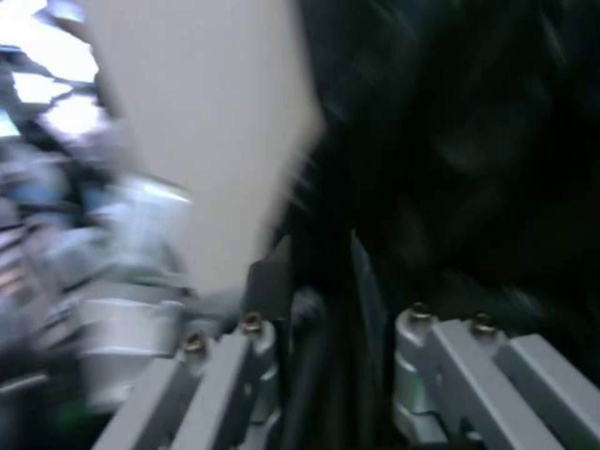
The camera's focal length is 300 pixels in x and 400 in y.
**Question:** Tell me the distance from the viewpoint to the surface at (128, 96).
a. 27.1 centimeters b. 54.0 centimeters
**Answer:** b

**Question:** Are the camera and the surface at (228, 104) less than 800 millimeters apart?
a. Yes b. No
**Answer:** a

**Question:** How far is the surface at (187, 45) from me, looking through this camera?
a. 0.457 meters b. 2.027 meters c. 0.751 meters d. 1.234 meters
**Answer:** a

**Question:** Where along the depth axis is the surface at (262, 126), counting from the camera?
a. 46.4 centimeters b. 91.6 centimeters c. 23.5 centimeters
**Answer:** a

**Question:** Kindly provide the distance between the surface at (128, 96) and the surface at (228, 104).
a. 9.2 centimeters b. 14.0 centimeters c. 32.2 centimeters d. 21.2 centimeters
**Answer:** d

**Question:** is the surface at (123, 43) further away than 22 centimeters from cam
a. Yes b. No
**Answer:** a

